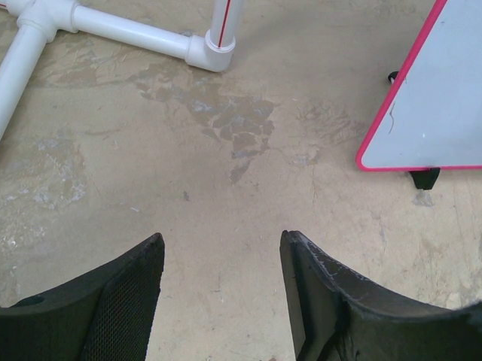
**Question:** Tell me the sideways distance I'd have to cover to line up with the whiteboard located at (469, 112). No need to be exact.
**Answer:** 10 in to the right

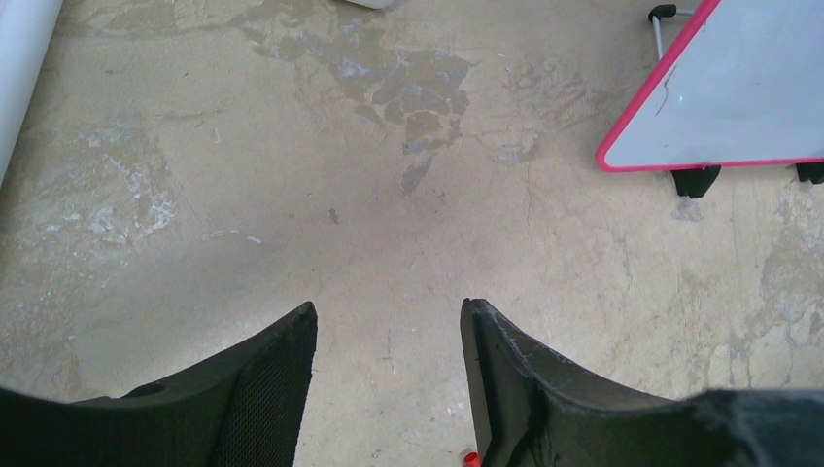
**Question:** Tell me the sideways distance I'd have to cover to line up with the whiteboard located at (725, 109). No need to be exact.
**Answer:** 9 in to the right

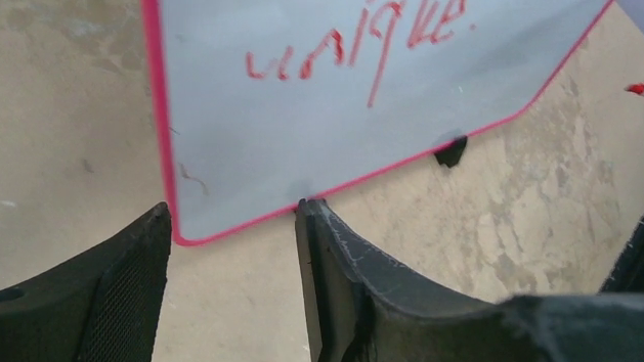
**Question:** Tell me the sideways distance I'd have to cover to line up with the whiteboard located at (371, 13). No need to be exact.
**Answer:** 2 in to the right

